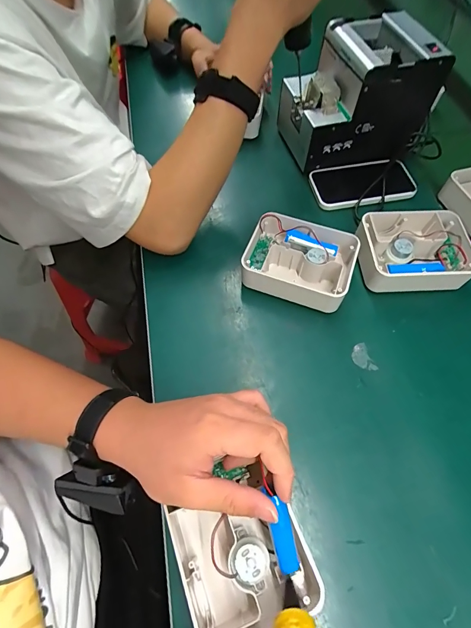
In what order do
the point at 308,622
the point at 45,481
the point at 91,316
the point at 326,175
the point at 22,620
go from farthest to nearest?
the point at 91,316
the point at 326,175
the point at 45,481
the point at 22,620
the point at 308,622

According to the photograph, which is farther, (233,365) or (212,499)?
(233,365)

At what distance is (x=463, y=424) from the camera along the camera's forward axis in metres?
0.35

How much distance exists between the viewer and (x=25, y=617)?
0.28 meters

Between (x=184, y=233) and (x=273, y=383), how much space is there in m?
0.21

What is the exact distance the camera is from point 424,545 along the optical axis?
301 mm

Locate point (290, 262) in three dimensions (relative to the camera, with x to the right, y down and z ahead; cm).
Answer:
(7.0, -6.5, 42.5)

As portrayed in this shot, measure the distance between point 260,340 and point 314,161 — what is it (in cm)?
29.2

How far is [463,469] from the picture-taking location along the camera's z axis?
0.33 metres

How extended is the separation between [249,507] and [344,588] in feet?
0.43

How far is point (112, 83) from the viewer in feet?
1.96

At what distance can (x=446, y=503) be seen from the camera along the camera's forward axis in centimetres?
31.8

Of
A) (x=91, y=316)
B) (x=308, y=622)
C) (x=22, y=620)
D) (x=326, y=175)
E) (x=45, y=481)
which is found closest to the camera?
(x=308, y=622)

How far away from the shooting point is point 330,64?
47.3 cm

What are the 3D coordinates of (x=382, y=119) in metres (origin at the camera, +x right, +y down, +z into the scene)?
(0.207, -0.273, 0.474)

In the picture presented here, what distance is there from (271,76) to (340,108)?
0.16m

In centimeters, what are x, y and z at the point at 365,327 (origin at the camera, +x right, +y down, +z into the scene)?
(15.5, 1.7, 40.6)

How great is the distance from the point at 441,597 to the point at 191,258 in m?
0.43

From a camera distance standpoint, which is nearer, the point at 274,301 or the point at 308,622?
the point at 308,622

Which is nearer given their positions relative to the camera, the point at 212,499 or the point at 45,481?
the point at 212,499

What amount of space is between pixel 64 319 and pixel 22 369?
1095 mm

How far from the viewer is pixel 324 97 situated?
0.46m

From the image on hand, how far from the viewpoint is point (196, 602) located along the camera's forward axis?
27.5 centimetres
